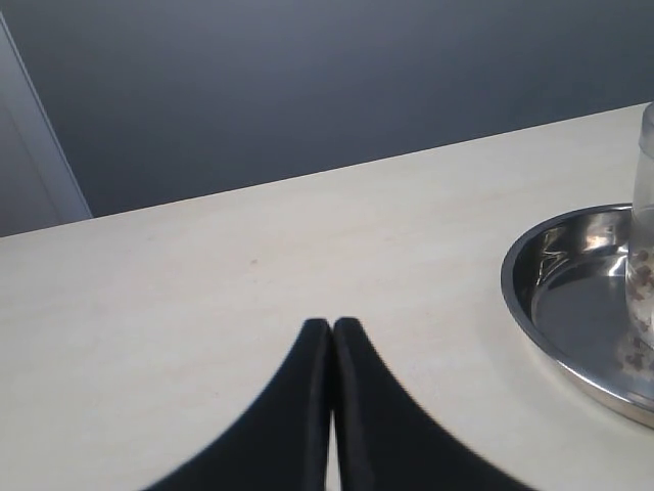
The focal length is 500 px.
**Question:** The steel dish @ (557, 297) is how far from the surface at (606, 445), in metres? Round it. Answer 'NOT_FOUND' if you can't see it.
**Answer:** 0.13 meters

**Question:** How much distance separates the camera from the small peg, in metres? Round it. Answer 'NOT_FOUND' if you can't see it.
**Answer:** NOT_FOUND

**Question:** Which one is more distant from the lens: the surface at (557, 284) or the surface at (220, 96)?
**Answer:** the surface at (220, 96)

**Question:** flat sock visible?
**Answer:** nope

